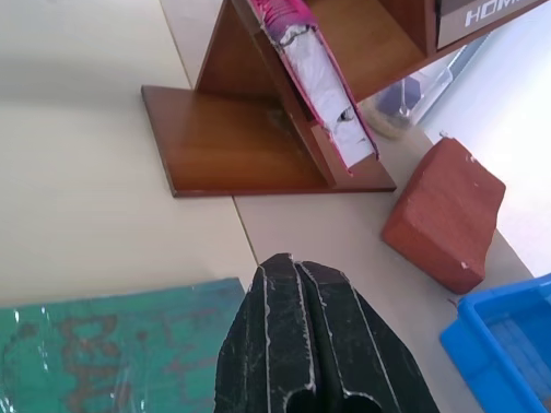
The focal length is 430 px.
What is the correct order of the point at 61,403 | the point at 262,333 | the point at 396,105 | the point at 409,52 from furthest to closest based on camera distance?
the point at 396,105
the point at 409,52
the point at 61,403
the point at 262,333

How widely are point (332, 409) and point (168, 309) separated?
0.27 m

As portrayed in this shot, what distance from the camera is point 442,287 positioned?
492 millimetres

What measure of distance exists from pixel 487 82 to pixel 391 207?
50.5 centimetres

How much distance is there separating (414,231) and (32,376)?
387mm

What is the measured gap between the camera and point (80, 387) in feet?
0.82

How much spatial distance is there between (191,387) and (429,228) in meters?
0.32

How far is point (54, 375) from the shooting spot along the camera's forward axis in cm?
24.8

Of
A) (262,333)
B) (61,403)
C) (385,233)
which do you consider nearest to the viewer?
(262,333)

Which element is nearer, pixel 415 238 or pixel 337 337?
pixel 337 337

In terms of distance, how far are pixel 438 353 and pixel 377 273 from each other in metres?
0.10

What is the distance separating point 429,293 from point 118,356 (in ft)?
1.11

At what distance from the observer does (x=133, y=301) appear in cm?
30.2

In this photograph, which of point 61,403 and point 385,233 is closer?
point 61,403

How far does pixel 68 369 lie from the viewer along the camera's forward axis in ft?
0.83

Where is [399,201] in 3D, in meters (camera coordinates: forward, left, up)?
(0.533, -0.151, 0.006)

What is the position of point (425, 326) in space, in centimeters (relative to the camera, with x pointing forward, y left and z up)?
(44.2, -15.4, -12.3)

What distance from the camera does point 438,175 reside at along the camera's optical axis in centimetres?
57.2

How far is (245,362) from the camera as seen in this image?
0.205 feet

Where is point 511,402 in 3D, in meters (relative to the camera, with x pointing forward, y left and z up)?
(0.380, -0.209, -0.174)

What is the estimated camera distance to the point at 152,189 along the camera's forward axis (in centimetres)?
40.8

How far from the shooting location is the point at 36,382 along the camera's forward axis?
0.24 metres

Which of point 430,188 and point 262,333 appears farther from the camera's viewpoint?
point 430,188
